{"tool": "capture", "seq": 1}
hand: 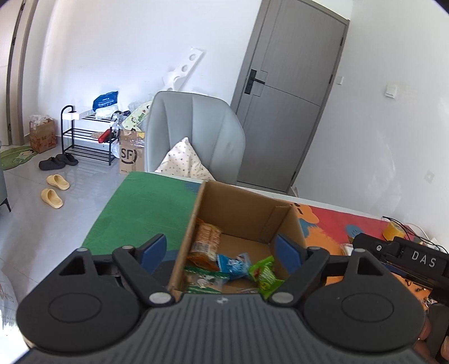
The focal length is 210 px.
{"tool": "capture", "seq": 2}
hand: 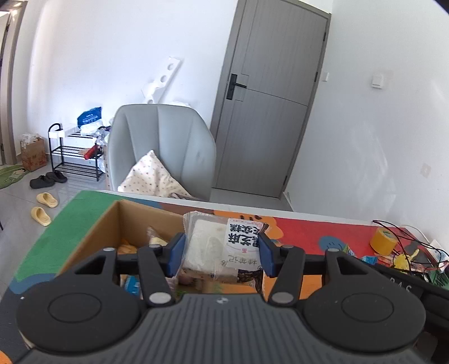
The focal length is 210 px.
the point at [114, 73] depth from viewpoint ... 1.493 m
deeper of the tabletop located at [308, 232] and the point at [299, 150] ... the point at [299, 150]
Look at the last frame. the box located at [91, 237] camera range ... 0.215 m
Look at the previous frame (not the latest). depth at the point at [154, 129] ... 0.705 m
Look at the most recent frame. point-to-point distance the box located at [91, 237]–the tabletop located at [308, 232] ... 0.461 m
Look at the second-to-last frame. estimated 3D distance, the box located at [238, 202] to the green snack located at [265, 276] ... 0.127 m
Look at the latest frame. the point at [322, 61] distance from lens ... 1.496 m
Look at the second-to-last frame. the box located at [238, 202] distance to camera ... 0.338 m
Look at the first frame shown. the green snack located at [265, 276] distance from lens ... 0.267 m
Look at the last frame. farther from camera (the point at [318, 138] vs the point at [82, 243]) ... the point at [318, 138]
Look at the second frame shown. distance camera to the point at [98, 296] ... 0.053 m
